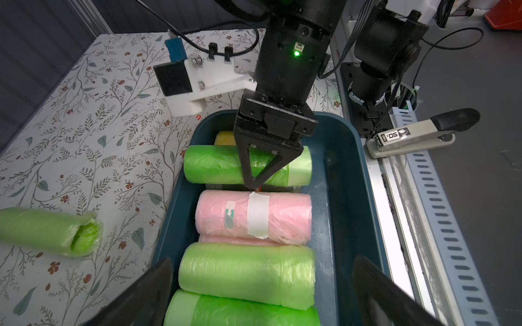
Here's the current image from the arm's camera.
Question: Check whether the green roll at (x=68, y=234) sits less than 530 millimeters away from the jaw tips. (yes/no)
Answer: Yes.

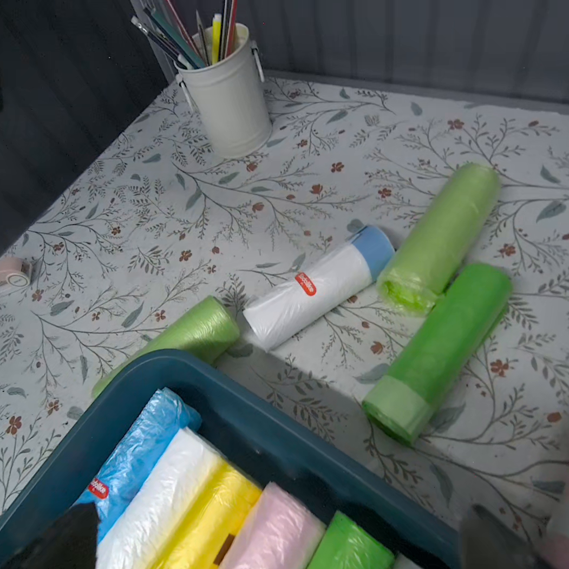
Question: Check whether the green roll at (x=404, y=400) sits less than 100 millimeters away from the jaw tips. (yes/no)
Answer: No.

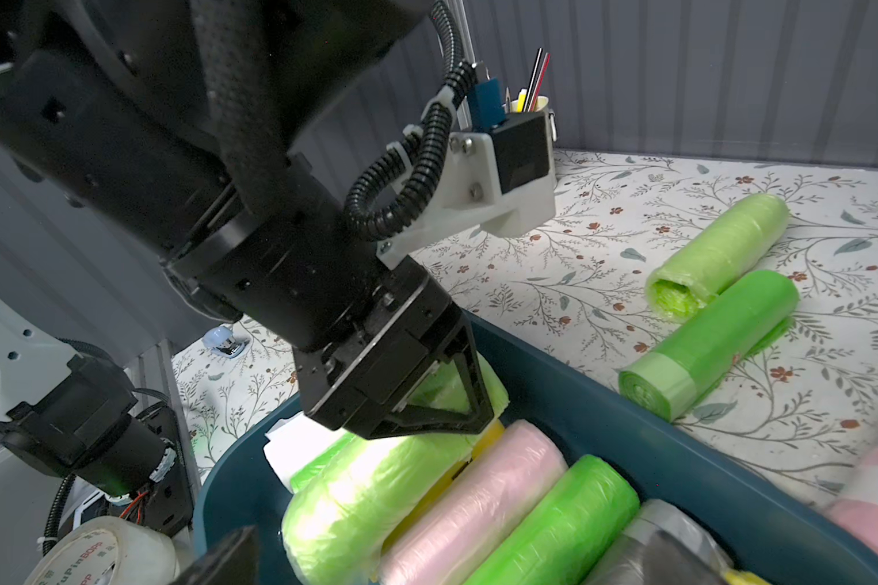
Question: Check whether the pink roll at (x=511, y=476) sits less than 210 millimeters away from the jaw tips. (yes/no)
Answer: Yes.

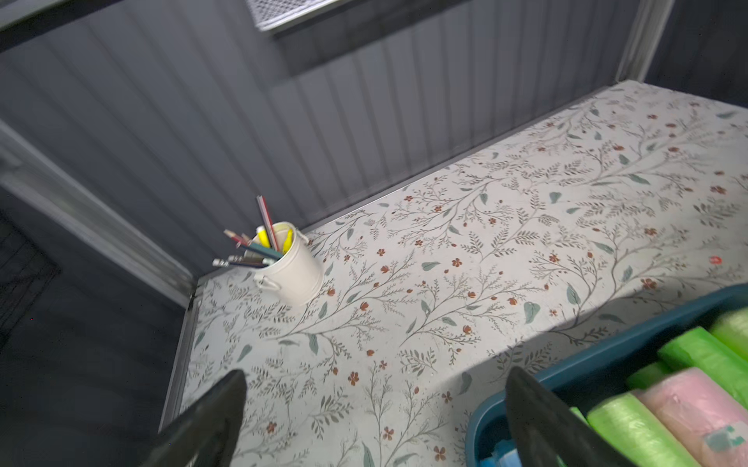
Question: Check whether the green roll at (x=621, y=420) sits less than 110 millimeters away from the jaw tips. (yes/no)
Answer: No.

